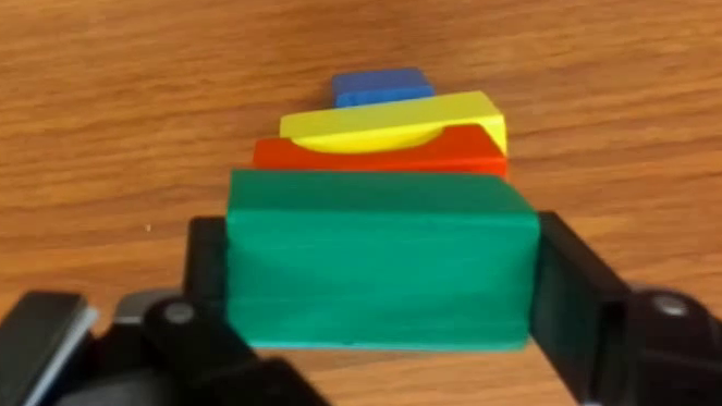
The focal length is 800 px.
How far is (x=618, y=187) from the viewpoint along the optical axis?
0.997ft

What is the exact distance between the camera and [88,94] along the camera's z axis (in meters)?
0.27

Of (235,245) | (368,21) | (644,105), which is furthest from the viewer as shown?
(644,105)

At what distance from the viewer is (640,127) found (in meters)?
0.30

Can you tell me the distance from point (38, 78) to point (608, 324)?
0.689 ft

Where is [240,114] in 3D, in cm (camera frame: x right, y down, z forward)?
(-4.3, -3.1, 27.8)

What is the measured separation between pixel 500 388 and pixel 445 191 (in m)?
0.18

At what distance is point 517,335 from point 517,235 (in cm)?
2.0

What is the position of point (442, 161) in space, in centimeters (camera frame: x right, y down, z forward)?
(2.0, -1.1, 20.5)

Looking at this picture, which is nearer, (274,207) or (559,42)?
(274,207)

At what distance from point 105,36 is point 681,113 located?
20.2 centimetres

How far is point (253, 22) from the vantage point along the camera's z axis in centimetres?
26.9

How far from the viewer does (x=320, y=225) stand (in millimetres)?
151

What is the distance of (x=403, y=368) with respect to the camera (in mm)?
319

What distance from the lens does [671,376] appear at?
10.6 centimetres

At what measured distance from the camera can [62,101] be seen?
10.65 inches

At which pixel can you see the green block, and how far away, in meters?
[381, 259], 0.155 meters

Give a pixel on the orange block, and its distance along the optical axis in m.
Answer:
(466,150), 0.207 m

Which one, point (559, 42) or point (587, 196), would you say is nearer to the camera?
point (559, 42)
